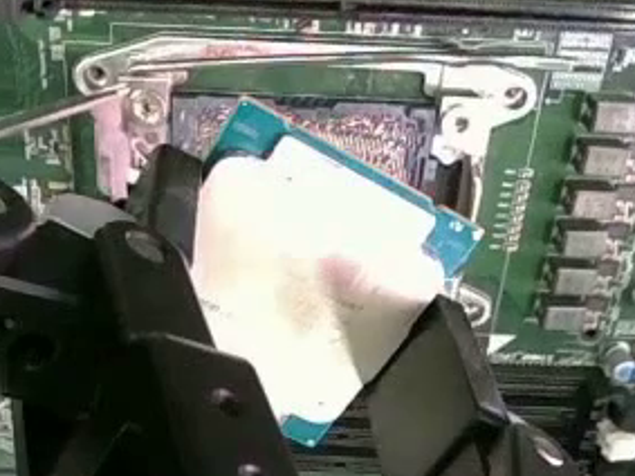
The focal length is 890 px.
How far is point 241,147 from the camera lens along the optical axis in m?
0.14

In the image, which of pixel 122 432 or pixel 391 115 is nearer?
pixel 122 432

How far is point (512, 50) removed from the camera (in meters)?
0.20

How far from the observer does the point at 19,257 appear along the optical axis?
0.10 m

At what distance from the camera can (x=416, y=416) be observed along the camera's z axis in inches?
5.53

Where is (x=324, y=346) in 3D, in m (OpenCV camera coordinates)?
(0.001, 0.019, 0.151)

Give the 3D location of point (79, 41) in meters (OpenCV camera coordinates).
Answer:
(-0.052, -0.043, 0.197)

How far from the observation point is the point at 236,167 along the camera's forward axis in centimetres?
13.6

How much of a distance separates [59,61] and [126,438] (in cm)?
13.4

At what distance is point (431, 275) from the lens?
0.15m

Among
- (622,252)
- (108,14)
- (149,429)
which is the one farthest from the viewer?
(622,252)

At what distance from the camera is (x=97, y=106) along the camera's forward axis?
0.19 meters

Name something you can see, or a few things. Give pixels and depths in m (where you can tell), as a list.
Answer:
- cpu [306, 272]: 0.144 m
- socket [328, 129]

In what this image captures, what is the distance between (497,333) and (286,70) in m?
0.09

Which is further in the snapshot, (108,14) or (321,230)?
(108,14)

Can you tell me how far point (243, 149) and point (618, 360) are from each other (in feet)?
0.45

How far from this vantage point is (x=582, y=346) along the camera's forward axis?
23.8 centimetres

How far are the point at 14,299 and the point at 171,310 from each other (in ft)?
0.06
